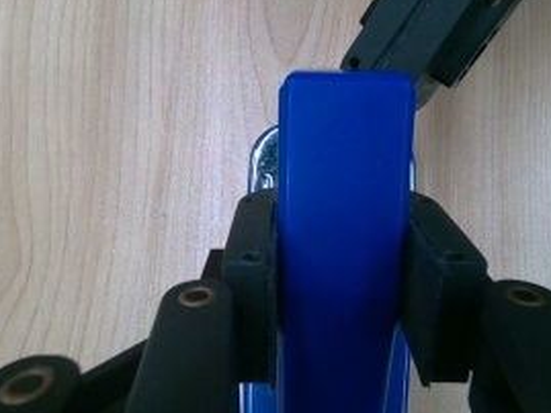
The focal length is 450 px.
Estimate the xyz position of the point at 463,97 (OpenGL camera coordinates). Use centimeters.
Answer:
(6.9, 4.0, -16.1)

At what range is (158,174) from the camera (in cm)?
16.7

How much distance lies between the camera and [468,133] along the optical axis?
0.158m

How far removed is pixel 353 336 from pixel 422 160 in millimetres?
99

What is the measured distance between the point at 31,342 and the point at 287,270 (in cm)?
13.0

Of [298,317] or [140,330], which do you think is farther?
[140,330]

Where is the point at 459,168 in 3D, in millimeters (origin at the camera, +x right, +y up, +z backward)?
(66, 14, -157)

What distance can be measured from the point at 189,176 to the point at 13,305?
0.079 metres

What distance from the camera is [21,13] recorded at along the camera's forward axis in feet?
0.600

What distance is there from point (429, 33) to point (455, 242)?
4.7cm

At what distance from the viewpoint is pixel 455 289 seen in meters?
0.063

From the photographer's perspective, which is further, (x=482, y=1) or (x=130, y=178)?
(x=130, y=178)

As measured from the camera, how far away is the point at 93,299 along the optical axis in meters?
0.161

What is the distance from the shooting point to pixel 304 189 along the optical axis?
7.2 centimetres

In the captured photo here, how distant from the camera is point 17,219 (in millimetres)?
169

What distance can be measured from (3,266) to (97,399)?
0.423 feet

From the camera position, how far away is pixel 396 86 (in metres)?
0.069

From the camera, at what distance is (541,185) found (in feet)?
0.504

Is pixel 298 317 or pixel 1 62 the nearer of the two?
pixel 298 317

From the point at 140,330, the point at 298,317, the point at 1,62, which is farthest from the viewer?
the point at 1,62

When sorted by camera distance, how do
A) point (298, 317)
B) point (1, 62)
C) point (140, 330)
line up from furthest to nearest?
point (1, 62) → point (140, 330) → point (298, 317)

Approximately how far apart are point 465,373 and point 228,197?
10.9cm

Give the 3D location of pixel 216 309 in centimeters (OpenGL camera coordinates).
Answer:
(-0.8, -1.4, -6.3)
